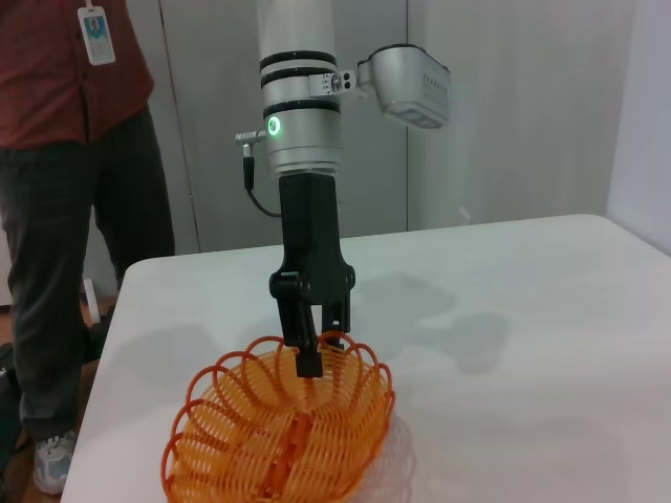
### farther from camera: pixel (195, 297) than pixel (31, 479)?
[A] No
[B] Yes
[A]

### how far past pixel (632, 428) is pixel (260, 232), depth-wise
[A] 296.9 centimeters
[B] 559.2 centimeters
[C] 157.7 centimeters
[D] 83.7 centimeters
[C]

### Judge whether pixel (591, 364) lies more than 30 centimeters away from the camera.
[A] Yes
[B] No
[A]

### Give me the depth of pixel (388, 174).
[A] 112.7 centimeters
[B] 206.8 centimeters
[B]

